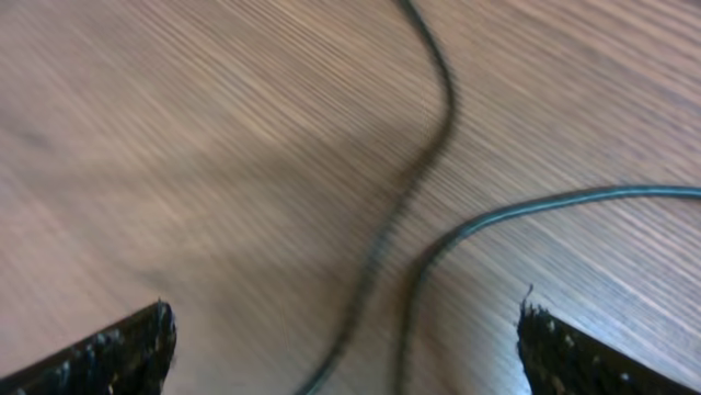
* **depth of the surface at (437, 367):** 14.5 cm
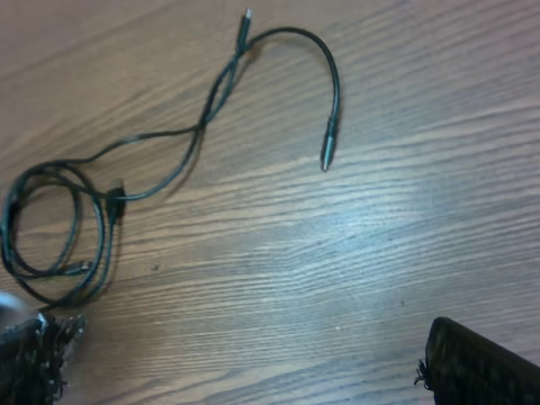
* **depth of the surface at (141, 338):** 32.6 cm
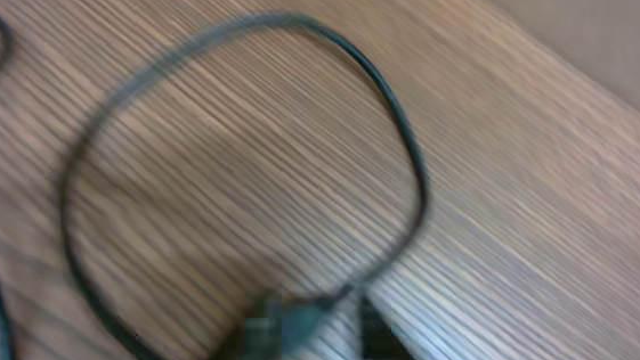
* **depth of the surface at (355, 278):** 16.0 cm
